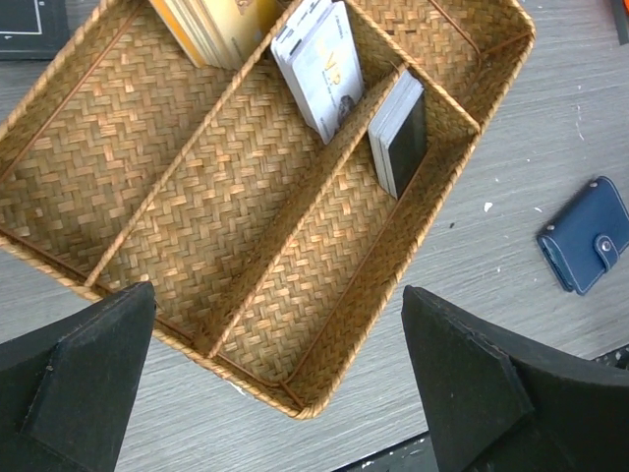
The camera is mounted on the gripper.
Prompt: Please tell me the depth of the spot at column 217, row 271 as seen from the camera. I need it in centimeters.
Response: 31.4

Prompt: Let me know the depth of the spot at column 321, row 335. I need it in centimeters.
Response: 34.4

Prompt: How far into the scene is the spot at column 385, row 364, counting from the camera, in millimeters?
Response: 379

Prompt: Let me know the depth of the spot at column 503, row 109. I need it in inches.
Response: 16.5

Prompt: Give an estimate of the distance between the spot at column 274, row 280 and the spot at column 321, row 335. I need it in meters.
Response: 0.060

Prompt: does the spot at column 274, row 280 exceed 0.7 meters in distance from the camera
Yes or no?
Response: No

